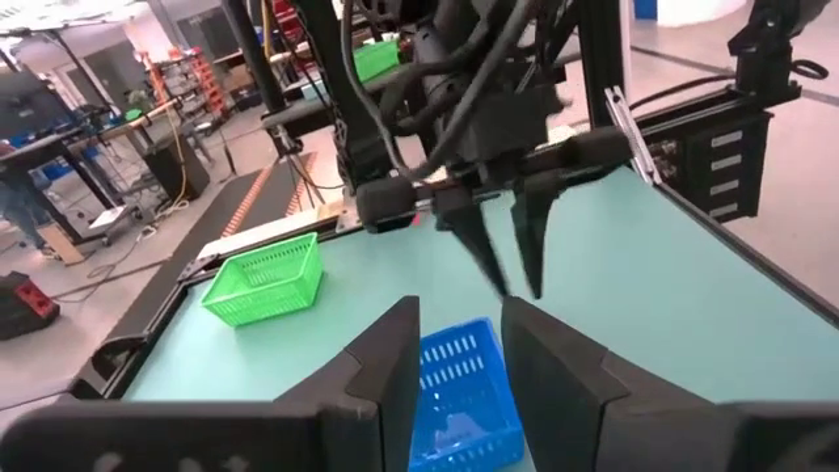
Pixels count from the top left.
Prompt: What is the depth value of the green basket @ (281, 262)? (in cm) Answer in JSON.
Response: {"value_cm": 64.8}

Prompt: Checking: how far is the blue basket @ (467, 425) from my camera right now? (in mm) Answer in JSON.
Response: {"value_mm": 356}

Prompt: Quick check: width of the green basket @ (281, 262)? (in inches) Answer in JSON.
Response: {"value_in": 6.5}

